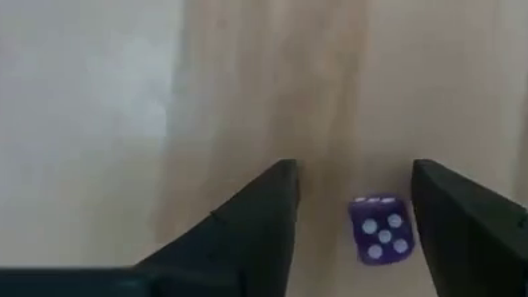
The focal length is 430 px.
**Tell me the distance from the camera to the small purple die.**
10.3 cm from the camera.

**Is the breadth of the small purple die smaller than 3.4 cm? Yes or no?**
yes

